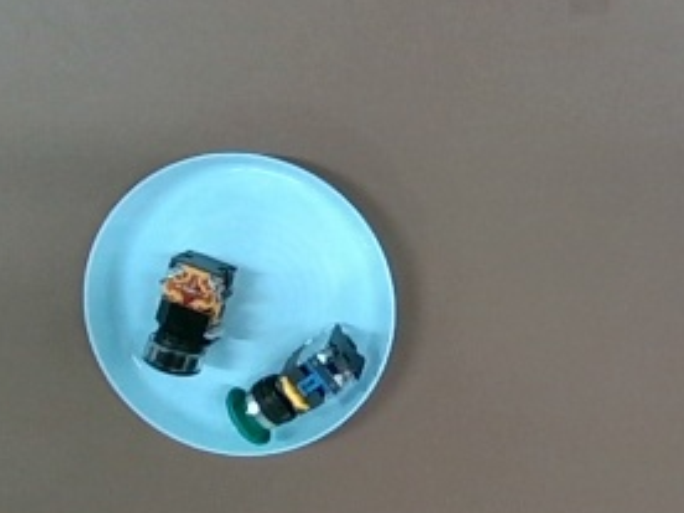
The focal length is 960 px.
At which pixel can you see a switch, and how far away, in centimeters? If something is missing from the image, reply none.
<189, 311>, 57.6 cm
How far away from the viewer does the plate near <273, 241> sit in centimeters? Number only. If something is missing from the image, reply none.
58.9
